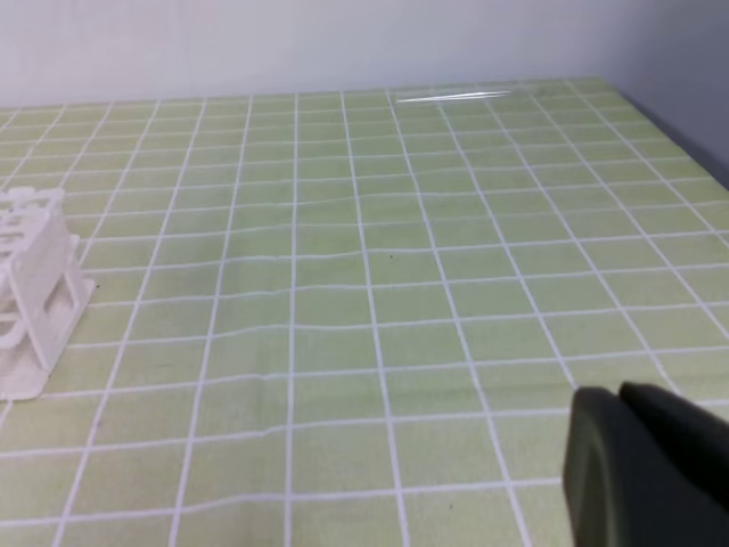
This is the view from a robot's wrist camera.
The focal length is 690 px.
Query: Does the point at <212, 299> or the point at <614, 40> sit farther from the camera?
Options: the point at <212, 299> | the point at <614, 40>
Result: the point at <614, 40>
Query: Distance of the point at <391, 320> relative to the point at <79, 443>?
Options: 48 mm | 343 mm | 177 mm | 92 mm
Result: 177 mm
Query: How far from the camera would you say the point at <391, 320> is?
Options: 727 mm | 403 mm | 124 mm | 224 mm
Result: 403 mm
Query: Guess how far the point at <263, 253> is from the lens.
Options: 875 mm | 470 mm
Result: 470 mm
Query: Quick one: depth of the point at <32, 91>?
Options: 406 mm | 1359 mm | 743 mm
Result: 743 mm
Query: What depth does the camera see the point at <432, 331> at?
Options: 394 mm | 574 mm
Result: 394 mm
